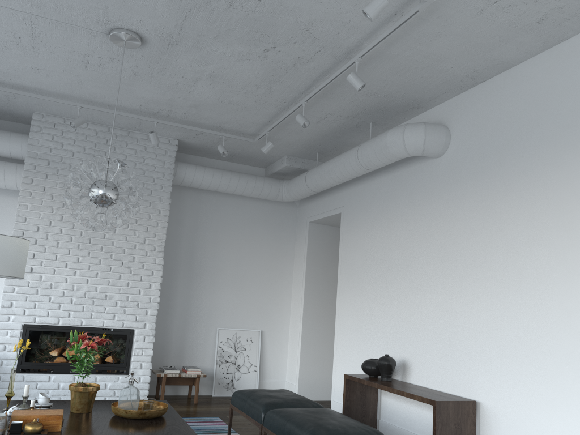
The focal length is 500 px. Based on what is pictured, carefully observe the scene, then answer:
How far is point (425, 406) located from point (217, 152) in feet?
13.5

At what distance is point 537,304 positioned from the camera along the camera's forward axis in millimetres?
3496

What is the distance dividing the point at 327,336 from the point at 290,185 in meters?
2.18

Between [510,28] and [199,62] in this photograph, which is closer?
[510,28]

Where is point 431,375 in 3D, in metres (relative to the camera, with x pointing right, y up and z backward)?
(1.24, -1.38, -4.39)

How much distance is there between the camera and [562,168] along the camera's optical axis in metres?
3.46

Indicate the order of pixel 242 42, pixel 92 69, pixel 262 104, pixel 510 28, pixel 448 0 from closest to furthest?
1. pixel 448 0
2. pixel 510 28
3. pixel 242 42
4. pixel 92 69
5. pixel 262 104

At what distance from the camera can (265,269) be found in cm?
725

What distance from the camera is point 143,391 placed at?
5807 millimetres

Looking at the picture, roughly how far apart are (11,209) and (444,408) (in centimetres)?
529

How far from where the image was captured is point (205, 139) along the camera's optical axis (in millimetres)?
6329

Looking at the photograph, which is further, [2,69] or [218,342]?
[218,342]

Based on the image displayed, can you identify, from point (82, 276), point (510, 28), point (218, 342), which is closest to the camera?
point (510, 28)

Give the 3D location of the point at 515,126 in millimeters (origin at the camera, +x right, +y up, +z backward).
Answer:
(1750, 711, -3903)

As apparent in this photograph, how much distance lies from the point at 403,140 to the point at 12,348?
4570 mm

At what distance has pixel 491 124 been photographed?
414cm

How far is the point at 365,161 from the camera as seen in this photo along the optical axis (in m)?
5.15

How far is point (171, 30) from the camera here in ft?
12.6

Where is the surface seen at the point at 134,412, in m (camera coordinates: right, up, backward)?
(-1.03, -1.29, -3.33)

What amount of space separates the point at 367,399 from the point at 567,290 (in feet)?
7.72

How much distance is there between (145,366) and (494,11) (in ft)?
16.5

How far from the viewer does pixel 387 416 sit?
4.88 metres

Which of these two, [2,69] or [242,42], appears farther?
[2,69]
